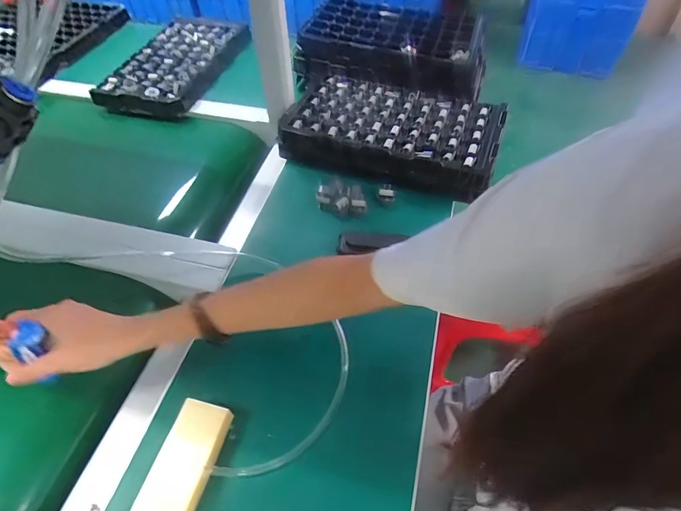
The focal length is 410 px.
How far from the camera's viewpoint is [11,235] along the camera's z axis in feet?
1.994

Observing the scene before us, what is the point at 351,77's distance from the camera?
810mm

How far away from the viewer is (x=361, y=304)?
42.0 centimetres

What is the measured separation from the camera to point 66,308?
0.429m

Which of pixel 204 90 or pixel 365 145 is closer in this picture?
pixel 365 145

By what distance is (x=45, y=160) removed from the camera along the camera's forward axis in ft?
3.034

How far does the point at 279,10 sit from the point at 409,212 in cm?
37.3

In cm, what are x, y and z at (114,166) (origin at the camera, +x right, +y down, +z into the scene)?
(-52.0, -20.4, 94.6)

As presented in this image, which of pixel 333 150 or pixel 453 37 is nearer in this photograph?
pixel 333 150

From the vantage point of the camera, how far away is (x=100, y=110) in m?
0.862

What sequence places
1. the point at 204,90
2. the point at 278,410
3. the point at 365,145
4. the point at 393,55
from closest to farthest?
the point at 278,410 < the point at 365,145 < the point at 393,55 < the point at 204,90

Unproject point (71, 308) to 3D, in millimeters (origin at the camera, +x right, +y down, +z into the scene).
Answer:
(-284, 56, 432)

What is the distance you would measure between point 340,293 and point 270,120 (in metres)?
0.503

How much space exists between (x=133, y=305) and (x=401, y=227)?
1.396 ft

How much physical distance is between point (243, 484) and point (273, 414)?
2.89 inches

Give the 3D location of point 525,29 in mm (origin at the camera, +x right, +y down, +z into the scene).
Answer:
(927, -1132, 2055)

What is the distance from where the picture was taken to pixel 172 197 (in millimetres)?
1012

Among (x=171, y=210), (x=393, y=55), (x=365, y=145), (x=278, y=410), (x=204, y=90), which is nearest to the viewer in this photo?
(x=278, y=410)

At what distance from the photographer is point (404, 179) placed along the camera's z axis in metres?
0.662

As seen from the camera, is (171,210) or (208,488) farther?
(171,210)

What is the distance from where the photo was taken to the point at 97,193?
39.84 inches

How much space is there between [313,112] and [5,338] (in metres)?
0.554

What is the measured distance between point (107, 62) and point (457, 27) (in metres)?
0.922
